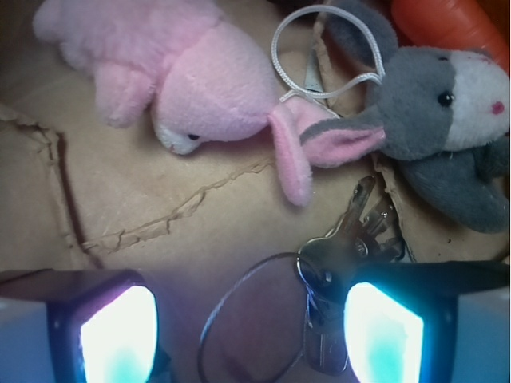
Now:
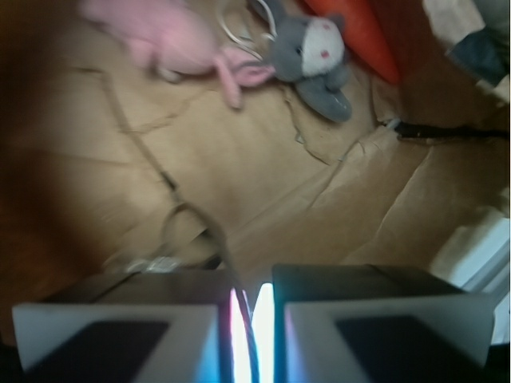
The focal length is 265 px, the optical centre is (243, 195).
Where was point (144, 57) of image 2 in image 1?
[124, 100]
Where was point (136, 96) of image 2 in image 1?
[111, 177]
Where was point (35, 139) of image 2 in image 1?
out of view
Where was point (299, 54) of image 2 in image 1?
[446, 107]
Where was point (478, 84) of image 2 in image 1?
out of view
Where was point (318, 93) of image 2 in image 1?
[459, 183]
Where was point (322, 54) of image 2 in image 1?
[495, 108]
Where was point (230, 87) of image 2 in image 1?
[297, 167]
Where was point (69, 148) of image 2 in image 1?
out of view
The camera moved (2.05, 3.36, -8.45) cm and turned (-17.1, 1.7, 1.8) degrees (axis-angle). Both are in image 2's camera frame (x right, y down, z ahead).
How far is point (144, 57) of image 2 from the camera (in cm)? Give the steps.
Match in image 1: (124, 100)
Lens distortion: small
Without the rotation = (124, 100) rotated by (17.1, -1.7, -1.8) degrees = (88, -1)
Parallax in y = -1 - 57 = -58 px
Pixels from centre = -1 - 195 = -196 px
Depth = (focal length × move down - pixels from centre × move ahead) / parallax = (265 × 3.36 - (-196) × (-8.45)) / (-58) = (890.4 - 1656.2) / (-58) = -765.8 / (-58) = 13.2 cm
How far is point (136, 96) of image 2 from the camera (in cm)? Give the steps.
Match in image 1: (111, 177)
Lens distortion: small
Without the rotation = (111, 177) rotated by (17.1, -1.7, -1.8) degrees = (90, 97)
Parallax in x = 90 - 136 = -46 px
Pixels from centre = 90 - 243 = -153 px
Depth = (focal length × move right - pixels from centre × move ahead) / parallax = (265 × 2.05 - (-153) × (-8.45)) / (-46) = (543.25 - 1292.85) / (-46) = -749.6 / (-46) = 16.3 cm
